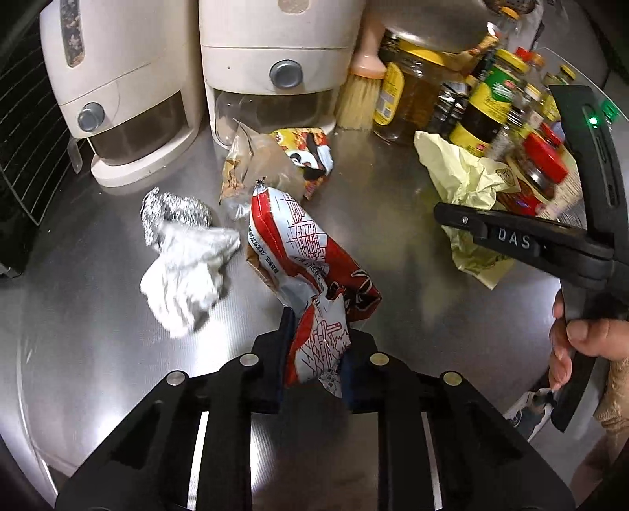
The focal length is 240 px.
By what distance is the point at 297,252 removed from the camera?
10.7 cm

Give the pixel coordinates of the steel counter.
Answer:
(98, 314)

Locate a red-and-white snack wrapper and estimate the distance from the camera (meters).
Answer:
[302,252], 0.108 meters

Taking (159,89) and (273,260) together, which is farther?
(159,89)

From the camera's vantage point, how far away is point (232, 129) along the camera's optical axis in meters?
0.220

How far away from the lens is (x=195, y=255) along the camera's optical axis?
12.9cm

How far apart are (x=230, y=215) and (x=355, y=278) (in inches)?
4.75

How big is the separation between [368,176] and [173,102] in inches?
8.54

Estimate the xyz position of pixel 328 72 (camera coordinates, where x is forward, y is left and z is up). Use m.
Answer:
(0.167, -0.012, 0.157)

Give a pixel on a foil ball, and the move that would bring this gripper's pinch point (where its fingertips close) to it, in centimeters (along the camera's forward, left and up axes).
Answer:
[173,208], offset (1.3, 9.7, 6.6)

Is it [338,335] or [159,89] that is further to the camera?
[159,89]

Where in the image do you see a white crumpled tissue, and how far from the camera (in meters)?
(185, 271), 0.127 meters

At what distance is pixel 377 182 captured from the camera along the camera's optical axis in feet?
0.757

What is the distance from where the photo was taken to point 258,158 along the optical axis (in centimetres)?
13.9

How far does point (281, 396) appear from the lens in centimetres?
6.4

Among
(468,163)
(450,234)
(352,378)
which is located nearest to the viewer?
(352,378)

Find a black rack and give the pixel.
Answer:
(24, 118)

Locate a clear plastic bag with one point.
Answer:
(255, 169)

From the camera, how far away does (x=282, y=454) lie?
0.346ft

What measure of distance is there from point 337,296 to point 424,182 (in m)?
0.208

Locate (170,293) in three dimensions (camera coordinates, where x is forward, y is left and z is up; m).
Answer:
(0.127, 0.087, -0.024)

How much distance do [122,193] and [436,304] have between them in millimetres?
310

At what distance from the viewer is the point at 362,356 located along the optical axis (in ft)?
0.260
